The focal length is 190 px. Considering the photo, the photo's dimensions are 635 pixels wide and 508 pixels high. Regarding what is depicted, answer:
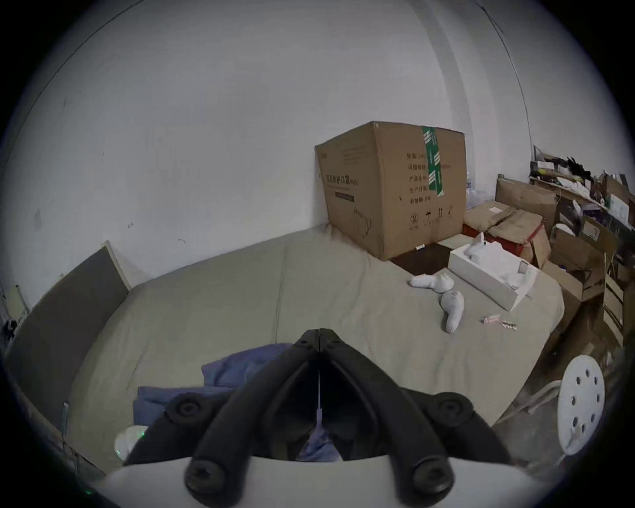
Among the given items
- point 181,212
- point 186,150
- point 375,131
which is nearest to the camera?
point 375,131

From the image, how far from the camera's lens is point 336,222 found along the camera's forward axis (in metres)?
1.051

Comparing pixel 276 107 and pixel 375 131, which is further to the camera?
pixel 276 107

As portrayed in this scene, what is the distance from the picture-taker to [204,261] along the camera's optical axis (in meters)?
0.997

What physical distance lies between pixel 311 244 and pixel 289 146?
1.884 feet

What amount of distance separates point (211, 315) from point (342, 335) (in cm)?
43.5

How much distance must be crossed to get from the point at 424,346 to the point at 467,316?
0.156m

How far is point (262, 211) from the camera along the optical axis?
1038 mm

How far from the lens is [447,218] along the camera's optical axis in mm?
699

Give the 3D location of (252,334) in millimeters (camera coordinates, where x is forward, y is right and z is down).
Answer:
(451, -173, 213)

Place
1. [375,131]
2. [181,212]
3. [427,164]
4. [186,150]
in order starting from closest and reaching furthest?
[375,131] → [427,164] → [186,150] → [181,212]

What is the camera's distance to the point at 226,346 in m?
0.421

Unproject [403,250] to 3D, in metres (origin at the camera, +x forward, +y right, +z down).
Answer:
(0.685, 0.338, -0.014)

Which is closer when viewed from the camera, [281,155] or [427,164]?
[427,164]

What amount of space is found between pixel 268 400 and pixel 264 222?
1085 mm

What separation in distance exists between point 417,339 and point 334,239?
2.156ft

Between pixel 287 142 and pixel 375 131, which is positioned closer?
pixel 375 131

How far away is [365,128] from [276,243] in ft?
2.377

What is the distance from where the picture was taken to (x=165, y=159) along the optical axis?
0.735m

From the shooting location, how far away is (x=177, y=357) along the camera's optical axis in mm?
385

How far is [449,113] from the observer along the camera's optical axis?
1.100 m

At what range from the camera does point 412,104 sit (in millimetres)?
1005

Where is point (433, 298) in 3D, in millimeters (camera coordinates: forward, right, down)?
(450, 322, 121)
